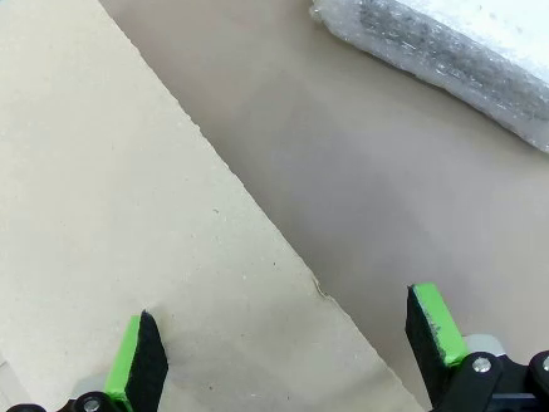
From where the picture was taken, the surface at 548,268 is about 22.5 cm away.
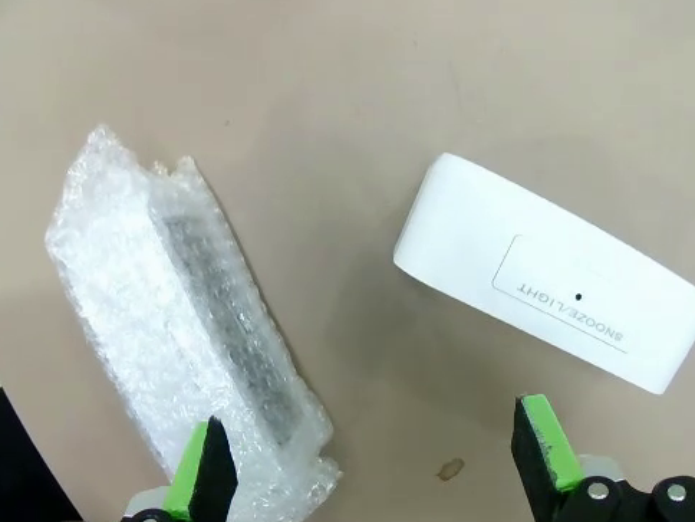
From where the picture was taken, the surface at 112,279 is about 18.5 cm away.
